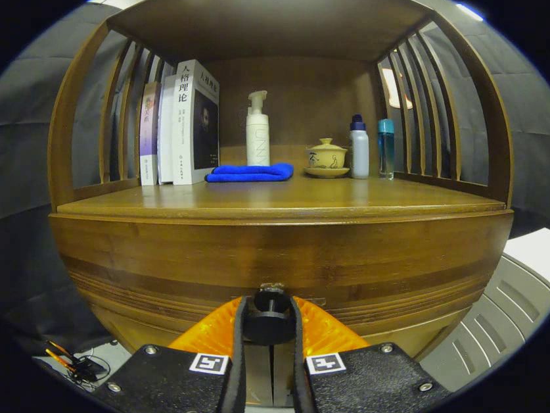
Q1. Give me the range from the camera to the spot at (393,323). Use cm. Answer in JSON.
A1. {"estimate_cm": 14.9}

Q2. Please tell me the depth of the spot at (365,260) as seen from the camera. Use cm. Answer in JSON.
A2. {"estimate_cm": 14.1}

Q3. nearer the camera? the spot at (117,124) or the spot at (142,127)
Answer in JSON.
A3. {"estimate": "spot at (117,124)"}

Q4. Is the spot at (230,189) in front of the spot at (271,230), as seen from the camera? Answer in JSON.
A4. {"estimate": false}

Q5. Find the depth of the spot at (244,268). Use cm. Answer in JSON.
A5. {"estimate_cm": 14.6}

